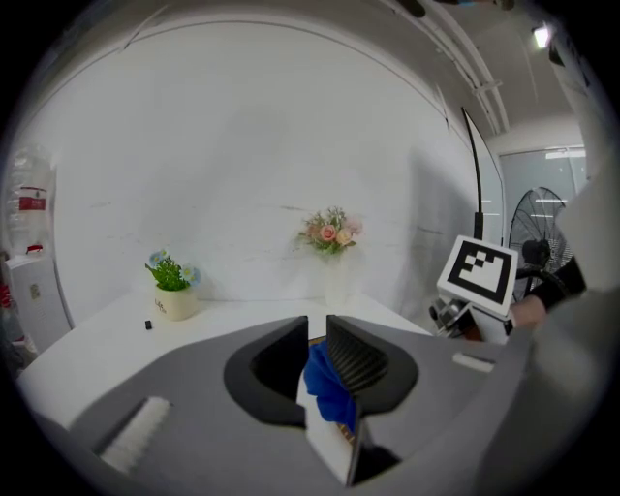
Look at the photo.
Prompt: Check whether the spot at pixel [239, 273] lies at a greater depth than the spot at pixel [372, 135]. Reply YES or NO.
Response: NO

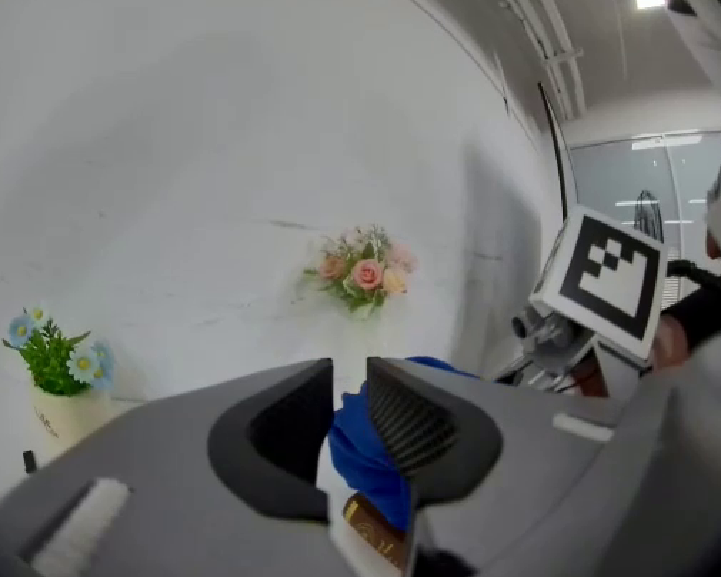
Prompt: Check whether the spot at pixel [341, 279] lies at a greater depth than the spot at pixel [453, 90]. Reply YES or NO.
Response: NO

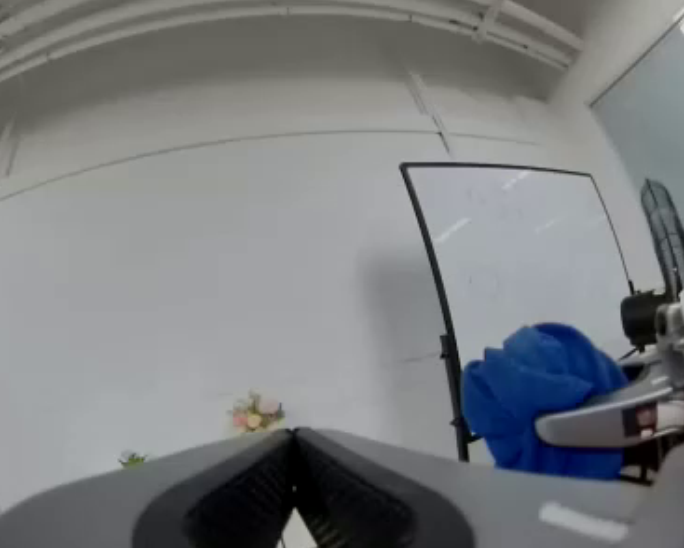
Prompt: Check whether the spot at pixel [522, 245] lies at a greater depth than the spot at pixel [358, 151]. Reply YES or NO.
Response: NO

